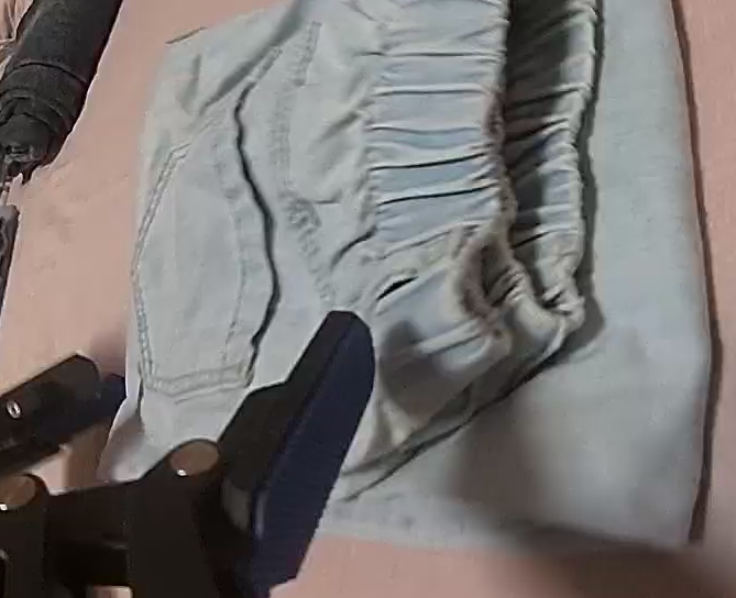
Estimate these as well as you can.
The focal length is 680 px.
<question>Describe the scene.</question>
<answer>A folded light blue denim garment with an elastic waistband lies on a pink fabric surface. A black gripper with dark blue pads reaches in from the lower left. A dark rolled fabric item sits in the upper left corner.</answer>
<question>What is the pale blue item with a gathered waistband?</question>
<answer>A folded denim garment</answer>
<question>As seen in the photo, which lies farther from the camera: the dark rolled garment at <58, 58> or the pale blue denim pants at <438, 179>?</question>
<answer>The dark rolled garment.</answer>
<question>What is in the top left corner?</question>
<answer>A dark rolled-up fabric item</answer>
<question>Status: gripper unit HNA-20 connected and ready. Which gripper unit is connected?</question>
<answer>HNA-20</answer>
